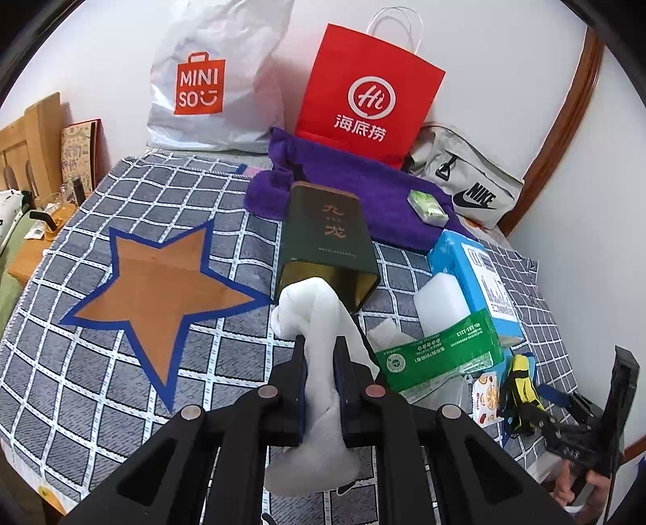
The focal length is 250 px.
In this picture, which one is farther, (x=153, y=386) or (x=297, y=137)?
(x=297, y=137)

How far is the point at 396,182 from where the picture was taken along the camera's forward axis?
0.450 metres

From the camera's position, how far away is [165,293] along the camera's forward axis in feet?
0.620

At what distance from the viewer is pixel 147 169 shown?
27.8 centimetres

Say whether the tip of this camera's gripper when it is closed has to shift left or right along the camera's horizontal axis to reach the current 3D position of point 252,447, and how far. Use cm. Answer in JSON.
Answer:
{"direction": "left", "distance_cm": 1.7}

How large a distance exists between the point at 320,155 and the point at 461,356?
0.392 m

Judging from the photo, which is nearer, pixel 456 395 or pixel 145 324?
pixel 145 324

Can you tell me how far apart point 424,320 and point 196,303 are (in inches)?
8.92

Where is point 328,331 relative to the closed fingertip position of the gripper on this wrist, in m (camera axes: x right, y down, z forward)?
(0.005, -0.010, -0.011)

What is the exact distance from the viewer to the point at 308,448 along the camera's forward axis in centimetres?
7.0

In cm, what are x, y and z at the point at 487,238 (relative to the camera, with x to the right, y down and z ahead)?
(40.3, -10.0, 48.9)

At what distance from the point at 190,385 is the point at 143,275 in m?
0.114

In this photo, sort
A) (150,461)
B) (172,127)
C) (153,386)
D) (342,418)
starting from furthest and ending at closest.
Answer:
(172,127), (153,386), (342,418), (150,461)

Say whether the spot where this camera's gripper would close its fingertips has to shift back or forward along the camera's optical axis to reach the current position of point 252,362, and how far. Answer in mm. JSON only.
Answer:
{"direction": "forward", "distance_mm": 48}

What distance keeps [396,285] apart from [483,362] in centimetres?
13.7

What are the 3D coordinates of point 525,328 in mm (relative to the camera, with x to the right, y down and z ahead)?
(357, 82, 313)

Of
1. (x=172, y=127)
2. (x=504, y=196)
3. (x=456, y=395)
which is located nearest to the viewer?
(x=456, y=395)

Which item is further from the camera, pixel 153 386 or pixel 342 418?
pixel 153 386

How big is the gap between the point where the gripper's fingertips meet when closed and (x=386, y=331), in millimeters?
109

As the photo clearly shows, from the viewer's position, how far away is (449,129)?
391 mm

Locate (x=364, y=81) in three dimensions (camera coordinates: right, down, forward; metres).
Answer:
(0.078, -0.341, 0.319)

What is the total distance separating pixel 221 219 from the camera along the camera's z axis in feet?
0.869

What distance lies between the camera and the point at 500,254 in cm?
46.9

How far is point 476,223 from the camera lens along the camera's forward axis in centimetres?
52.7

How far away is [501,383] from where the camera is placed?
0.227 m

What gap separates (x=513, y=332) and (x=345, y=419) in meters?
0.260

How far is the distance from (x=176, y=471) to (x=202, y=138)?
431 mm
